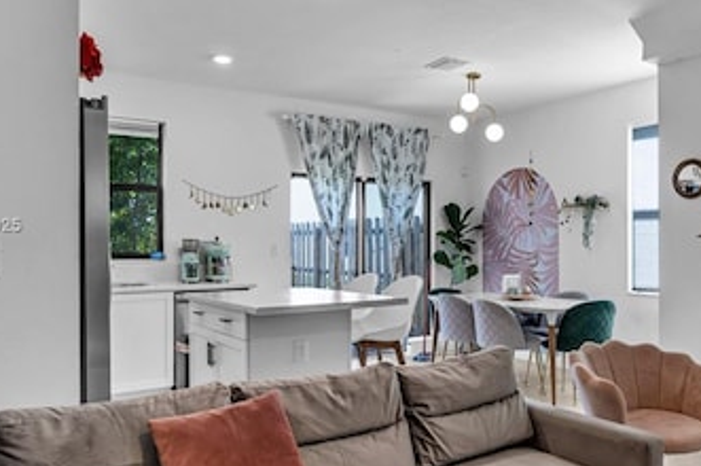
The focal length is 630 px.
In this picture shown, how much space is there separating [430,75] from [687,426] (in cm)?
373

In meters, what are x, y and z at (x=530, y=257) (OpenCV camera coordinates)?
(2.00, 0.27, 6.73)

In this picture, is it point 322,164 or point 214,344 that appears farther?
point 322,164

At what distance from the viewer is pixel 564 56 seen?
4824 millimetres

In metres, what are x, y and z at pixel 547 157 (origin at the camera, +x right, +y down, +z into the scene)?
(2.12, -0.80, 6.51)

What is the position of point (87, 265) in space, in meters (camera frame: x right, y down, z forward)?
(-0.84, 0.11, 2.18)

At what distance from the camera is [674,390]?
2898 millimetres

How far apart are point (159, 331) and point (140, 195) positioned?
1.28 m

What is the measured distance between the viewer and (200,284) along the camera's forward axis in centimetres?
571

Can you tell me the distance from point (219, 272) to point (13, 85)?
13.1 feet

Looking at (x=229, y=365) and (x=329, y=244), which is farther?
(x=329, y=244)

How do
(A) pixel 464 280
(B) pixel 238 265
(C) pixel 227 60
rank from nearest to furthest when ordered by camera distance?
(C) pixel 227 60
(B) pixel 238 265
(A) pixel 464 280

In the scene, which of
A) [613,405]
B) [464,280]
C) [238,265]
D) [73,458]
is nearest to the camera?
[73,458]

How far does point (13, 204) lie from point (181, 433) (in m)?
0.86

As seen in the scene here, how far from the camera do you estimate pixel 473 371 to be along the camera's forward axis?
2.56 m

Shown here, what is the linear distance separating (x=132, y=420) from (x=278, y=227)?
15.1 feet

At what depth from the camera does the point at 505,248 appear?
7.09 m

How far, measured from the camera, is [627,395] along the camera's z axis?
117 inches

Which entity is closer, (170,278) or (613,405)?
(613,405)

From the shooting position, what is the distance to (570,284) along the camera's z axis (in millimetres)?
6215

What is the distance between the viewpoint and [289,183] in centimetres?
655

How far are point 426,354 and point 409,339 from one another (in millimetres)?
550

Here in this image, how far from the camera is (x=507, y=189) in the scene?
7.06 metres
